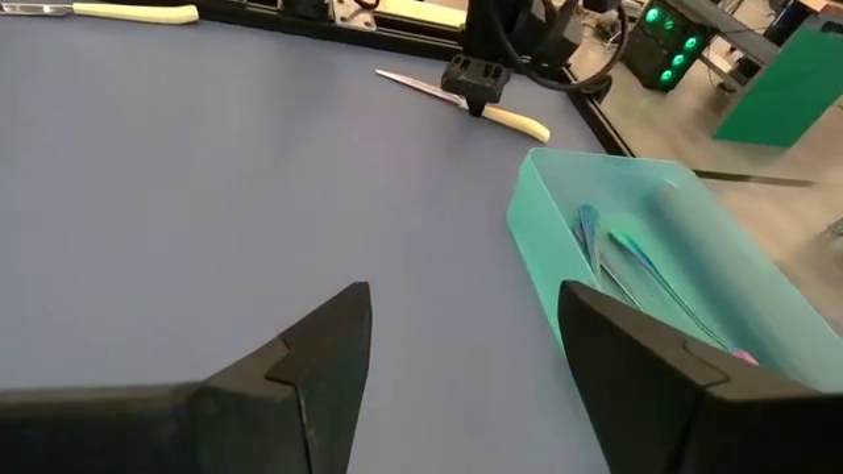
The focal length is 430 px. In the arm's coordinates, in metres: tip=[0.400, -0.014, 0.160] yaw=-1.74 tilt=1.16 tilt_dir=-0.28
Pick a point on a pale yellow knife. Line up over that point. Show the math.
Pale yellow knife: pixel (519, 123)
Spot straight below the gripper: below the image
Offset right in the image: about 0.139 m
Offset up in the image: about 0.379 m
Image right, in the arm's axes = (cos(yaw), sin(yaw)) = (cos(-1.74), sin(-1.74)) = (-0.168, -0.986)
Image up, in the arm's axes = (-sin(yaw), cos(yaw)) = (0.986, -0.168)
Move = offset right * image right + offset up * image up = 0.139 * (-0.168, -0.986) + 0.379 * (0.986, -0.168) = (0.350, -0.201) m
New position = tip + move = (0.400, -0.014) + (0.350, -0.201) = (0.750, -0.215) m
Length of the move = sqrt(0.350^2 + (-0.201)^2) = 0.404 m
Lined up before the move (within 0.02 m)? 0.404 >= 0.02, so no
